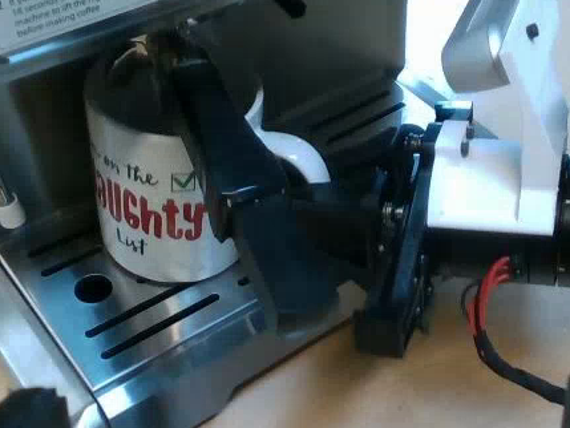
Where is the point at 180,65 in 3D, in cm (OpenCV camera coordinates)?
(-3.8, -5.4, 30.0)

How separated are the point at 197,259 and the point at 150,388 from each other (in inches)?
2.59

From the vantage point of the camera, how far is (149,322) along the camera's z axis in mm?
393

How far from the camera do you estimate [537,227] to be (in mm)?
331

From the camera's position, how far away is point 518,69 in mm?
309

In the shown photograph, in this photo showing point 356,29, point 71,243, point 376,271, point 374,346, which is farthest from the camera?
point 356,29

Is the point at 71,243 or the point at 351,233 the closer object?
the point at 351,233

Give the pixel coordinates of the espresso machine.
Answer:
(312, 0)

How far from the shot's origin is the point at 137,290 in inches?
15.99

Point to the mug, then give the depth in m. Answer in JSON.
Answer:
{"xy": [145, 206], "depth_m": 0.367}

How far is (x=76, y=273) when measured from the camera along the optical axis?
41.4 cm

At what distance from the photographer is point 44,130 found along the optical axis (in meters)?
0.40

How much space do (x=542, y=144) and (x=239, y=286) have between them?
0.549 feet

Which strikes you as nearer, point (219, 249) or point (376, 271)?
point (376, 271)

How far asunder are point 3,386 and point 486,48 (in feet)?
0.98

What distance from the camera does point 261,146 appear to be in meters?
0.27

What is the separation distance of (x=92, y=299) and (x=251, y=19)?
17.2 cm

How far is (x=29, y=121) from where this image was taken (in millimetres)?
386

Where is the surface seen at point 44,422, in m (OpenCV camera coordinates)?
(-0.031, 0.027, 0.105)
